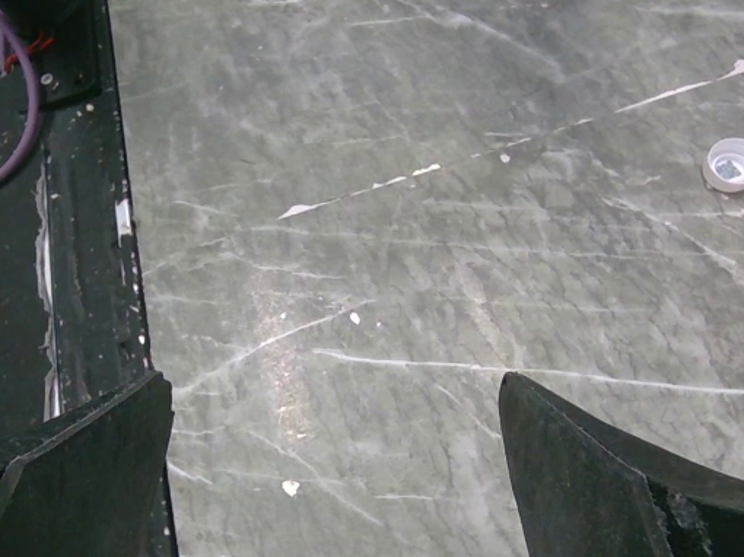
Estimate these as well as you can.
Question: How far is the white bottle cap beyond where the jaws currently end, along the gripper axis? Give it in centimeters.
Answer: 21.1 centimeters

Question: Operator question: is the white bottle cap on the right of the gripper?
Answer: yes

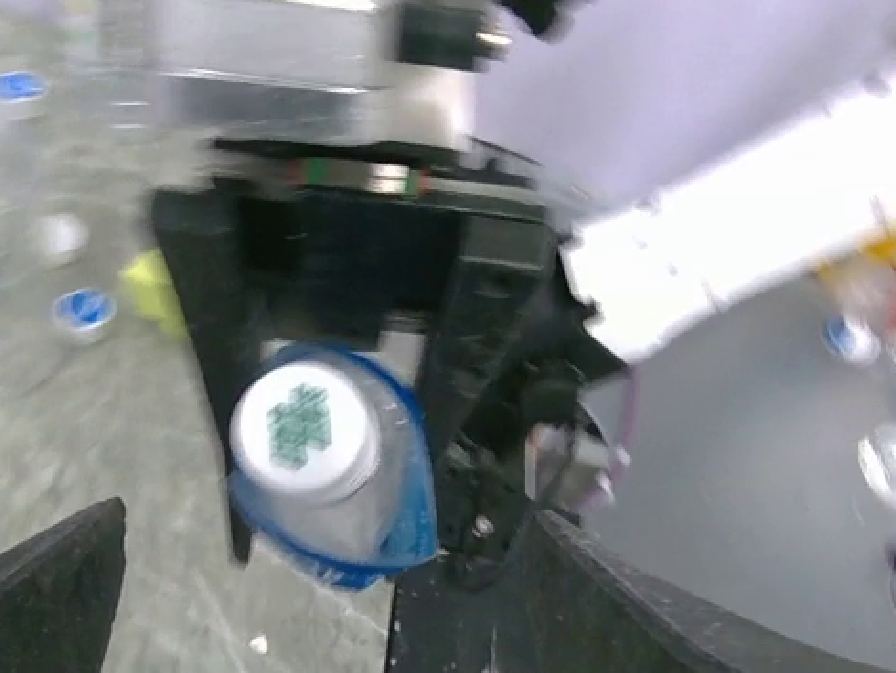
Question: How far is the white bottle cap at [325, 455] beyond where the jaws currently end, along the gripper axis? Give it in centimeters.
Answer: 1.9 centimeters

